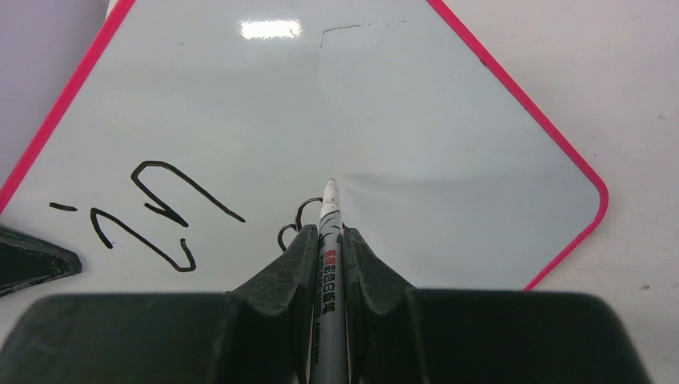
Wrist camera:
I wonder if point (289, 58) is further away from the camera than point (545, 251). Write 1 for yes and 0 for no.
0
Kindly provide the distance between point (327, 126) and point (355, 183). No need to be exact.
37 mm
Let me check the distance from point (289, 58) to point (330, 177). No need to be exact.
68 mm
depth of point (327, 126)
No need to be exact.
193 mm
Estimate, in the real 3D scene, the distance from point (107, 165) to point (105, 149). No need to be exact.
9 mm
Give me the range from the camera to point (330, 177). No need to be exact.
202 mm
